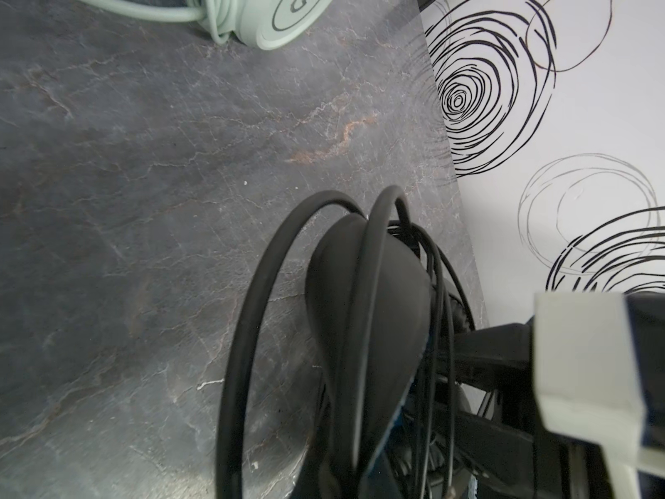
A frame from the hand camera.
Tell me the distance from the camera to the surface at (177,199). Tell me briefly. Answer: Around 16.8 centimeters.
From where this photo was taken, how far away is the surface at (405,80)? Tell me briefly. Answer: The depth is 44.2 centimeters.
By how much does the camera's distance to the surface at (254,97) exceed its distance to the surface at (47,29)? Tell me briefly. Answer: Around 8.1 centimeters deeper.
